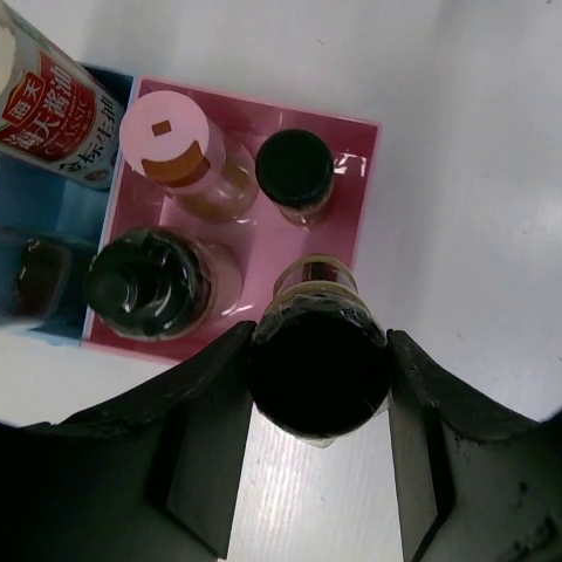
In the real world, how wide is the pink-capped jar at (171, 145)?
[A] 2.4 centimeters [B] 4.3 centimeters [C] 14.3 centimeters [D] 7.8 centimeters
[B] 4.3 centimeters
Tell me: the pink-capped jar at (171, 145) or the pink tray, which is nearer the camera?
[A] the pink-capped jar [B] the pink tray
[A] the pink-capped jar
